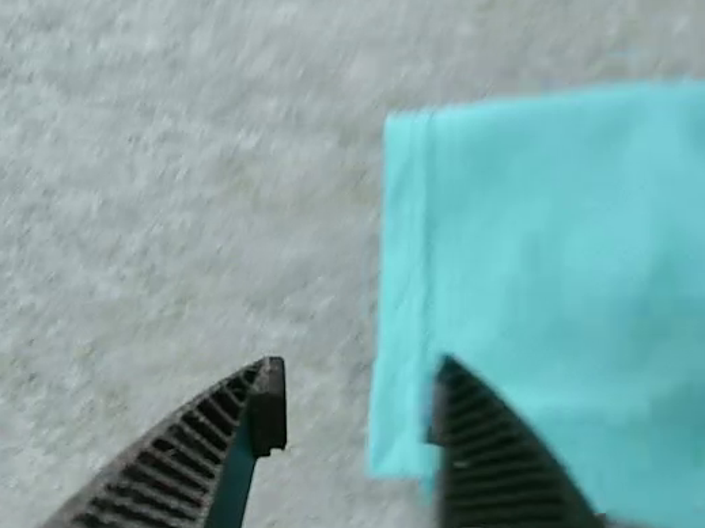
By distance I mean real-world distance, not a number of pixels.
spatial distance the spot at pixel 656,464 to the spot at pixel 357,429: 100 mm
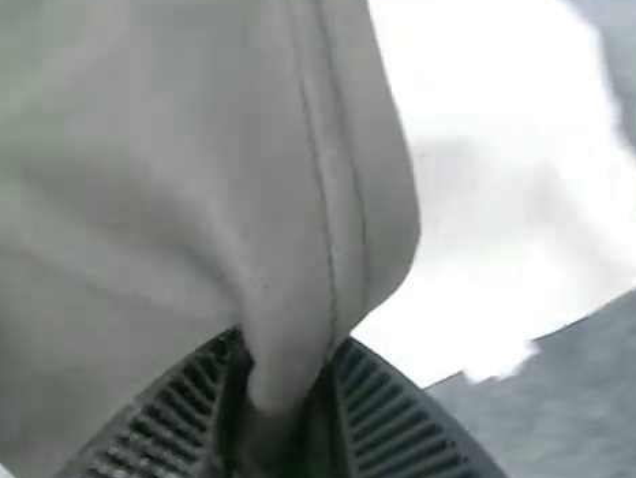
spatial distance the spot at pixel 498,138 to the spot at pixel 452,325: 80 mm
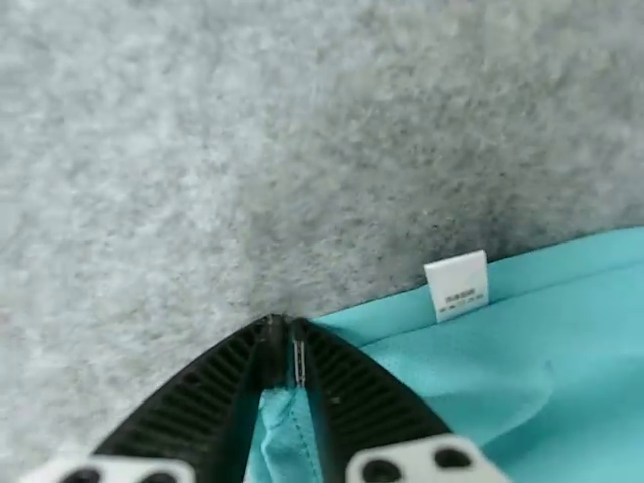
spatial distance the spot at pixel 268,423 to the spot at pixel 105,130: 83 mm
